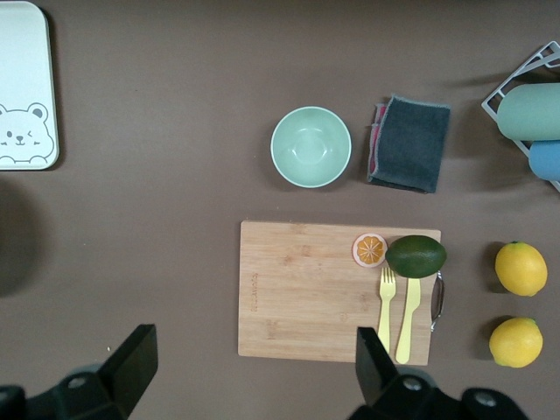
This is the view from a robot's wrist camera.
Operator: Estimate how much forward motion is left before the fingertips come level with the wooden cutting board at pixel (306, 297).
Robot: approx. 39.8 centimetres
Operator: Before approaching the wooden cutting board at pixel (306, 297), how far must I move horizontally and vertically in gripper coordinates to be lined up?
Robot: right by 5.6 centimetres and down by 13.2 centimetres
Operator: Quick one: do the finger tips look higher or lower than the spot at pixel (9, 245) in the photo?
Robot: lower
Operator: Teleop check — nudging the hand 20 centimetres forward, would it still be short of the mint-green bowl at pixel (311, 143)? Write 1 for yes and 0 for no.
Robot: 1
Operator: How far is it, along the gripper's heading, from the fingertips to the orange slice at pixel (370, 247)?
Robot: approx. 38.8 centimetres
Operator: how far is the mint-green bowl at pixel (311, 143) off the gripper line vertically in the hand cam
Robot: up by 12.3 centimetres
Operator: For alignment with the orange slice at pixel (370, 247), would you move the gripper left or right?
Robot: right
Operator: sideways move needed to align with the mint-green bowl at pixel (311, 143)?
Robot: right by 6.2 centimetres
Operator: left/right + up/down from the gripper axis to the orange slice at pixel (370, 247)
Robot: right by 15.9 centimetres and down by 4.4 centimetres
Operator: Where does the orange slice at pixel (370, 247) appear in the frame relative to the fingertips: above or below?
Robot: above
